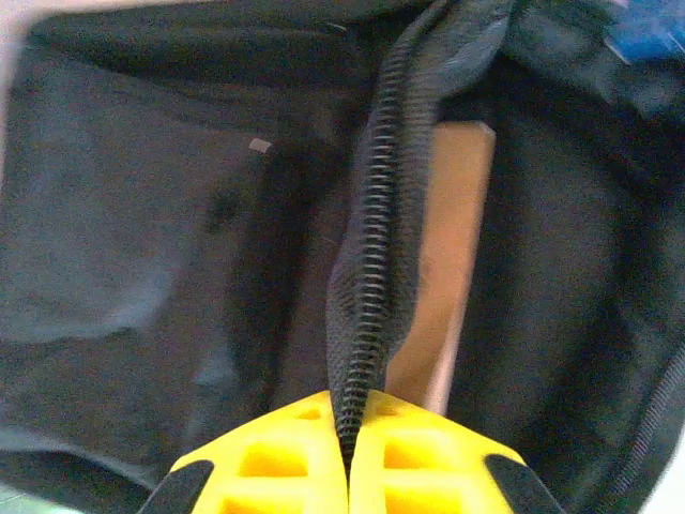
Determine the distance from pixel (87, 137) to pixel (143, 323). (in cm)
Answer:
Roughly 11.7 centimeters.
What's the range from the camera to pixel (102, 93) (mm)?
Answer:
It's roughly 246 millimeters from the lens.
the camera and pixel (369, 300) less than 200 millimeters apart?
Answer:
Yes
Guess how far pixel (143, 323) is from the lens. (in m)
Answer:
0.229 meters or so.
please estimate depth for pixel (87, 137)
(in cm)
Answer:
It's about 24.7 centimeters away.
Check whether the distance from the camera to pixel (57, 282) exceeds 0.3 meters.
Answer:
No
